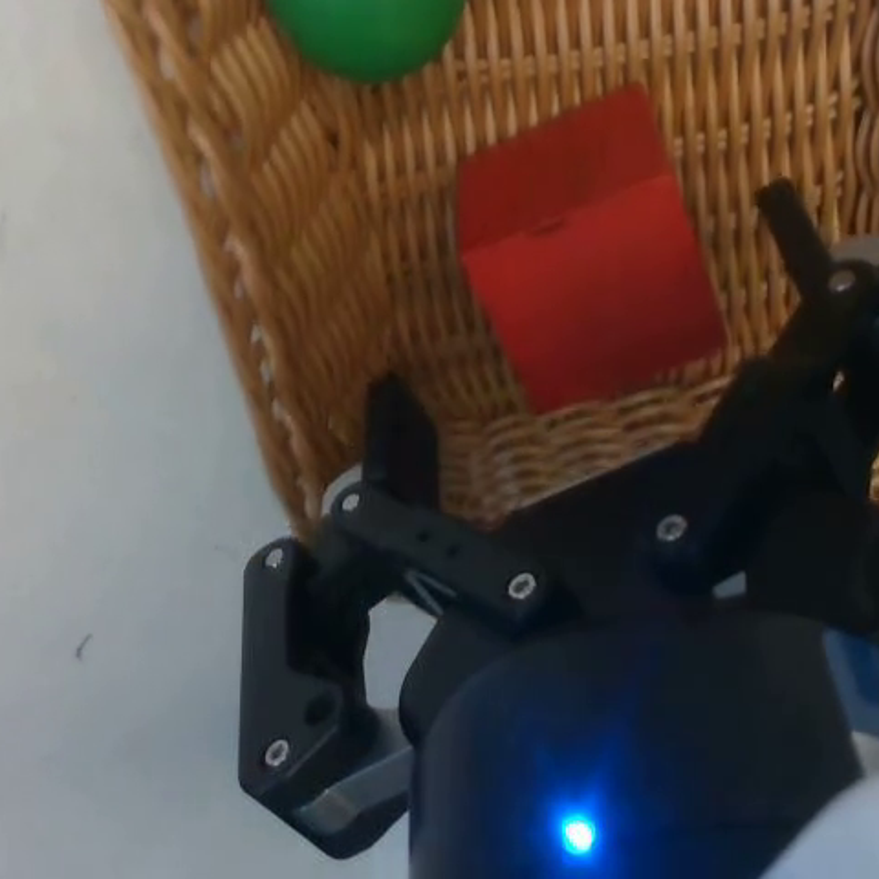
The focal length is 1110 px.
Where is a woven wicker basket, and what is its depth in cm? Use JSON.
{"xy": [244, 312], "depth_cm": 25.9}
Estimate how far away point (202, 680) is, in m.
0.438
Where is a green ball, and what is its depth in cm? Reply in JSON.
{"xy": [367, 28], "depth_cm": 22.8}
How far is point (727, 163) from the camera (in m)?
0.290
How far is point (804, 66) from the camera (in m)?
0.276
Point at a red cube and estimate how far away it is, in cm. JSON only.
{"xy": [588, 249], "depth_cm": 24.2}
